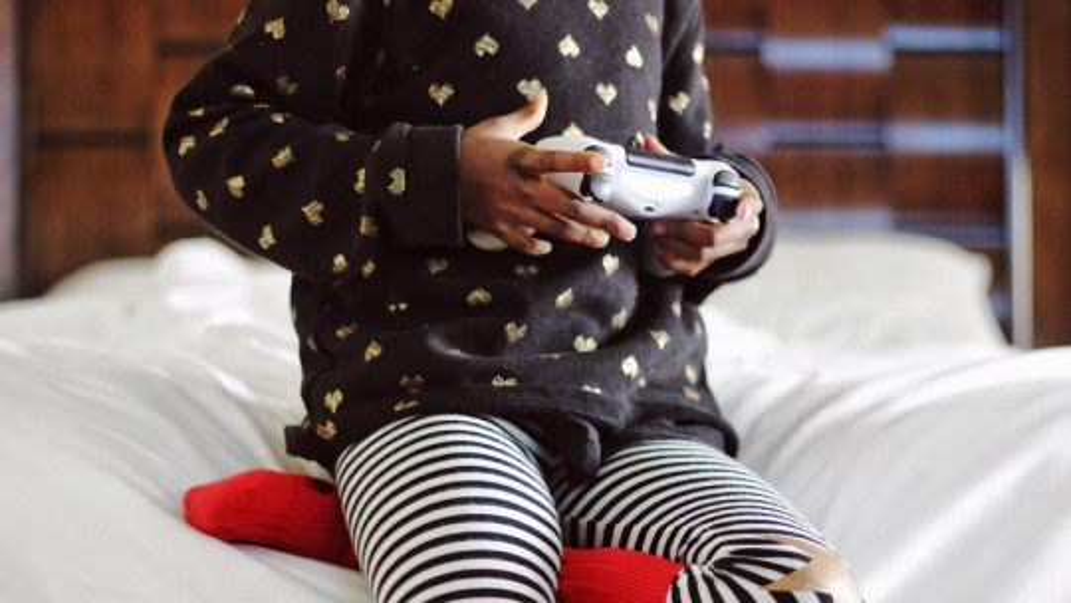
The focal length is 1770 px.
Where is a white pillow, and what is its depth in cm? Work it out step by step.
Location: (865, 292)
Opposite edges: (722, 288), (988, 300)
Size in pixels = sqrt((988 - 722)**2 + (300 - 288)**2) = 266 px
Physical size ~ 32.9 cm
Depth = focal length * physical size / size in pixels = 1770 * 32.9 / 266 = 218.9 cm
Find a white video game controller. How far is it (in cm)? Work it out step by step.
Location: (651, 183)
Opposite edges: (536, 145), (738, 199)
Size in pixels = sqrt((738 - 536)**2 + (199 - 145)**2) = 209 px
Physical size ~ 14.9 cm
Depth = focal length * physical size / size in pixels = 1770 * 14.9 / 209 = 126.2 cm
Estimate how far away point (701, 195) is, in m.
1.279
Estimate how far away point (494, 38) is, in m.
1.311
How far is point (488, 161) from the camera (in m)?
1.220
